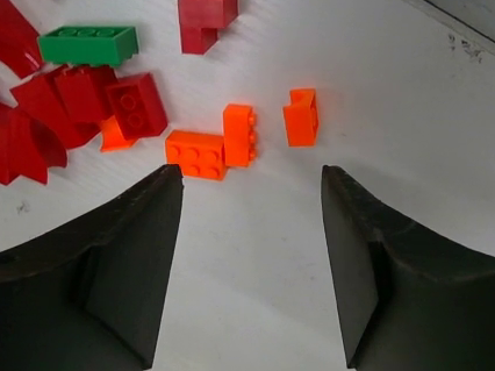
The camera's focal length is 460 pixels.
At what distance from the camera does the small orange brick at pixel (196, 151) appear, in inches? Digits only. 7.1
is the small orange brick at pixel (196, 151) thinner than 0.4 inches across No
